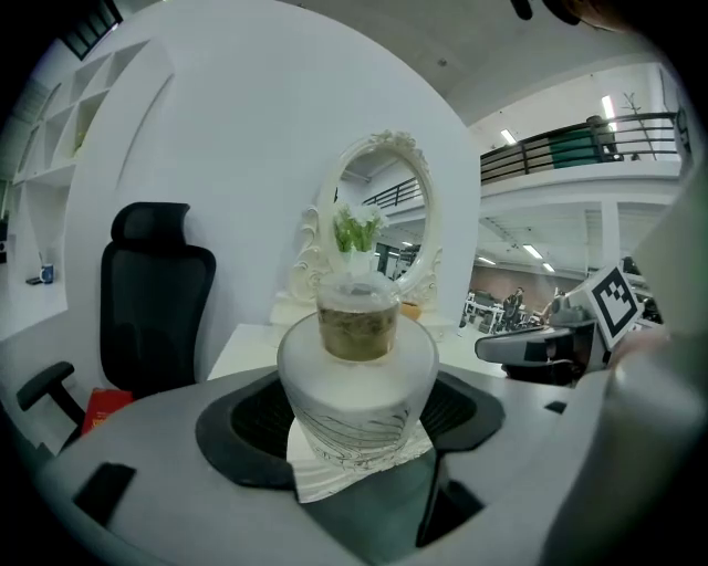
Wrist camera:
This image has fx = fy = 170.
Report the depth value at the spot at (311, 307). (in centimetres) 54.5
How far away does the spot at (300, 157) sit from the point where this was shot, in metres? 0.533
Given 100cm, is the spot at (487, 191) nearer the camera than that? No.
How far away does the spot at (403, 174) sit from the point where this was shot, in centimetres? 66.1
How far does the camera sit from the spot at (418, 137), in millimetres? 645
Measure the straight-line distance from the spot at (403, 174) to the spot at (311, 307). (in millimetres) 692
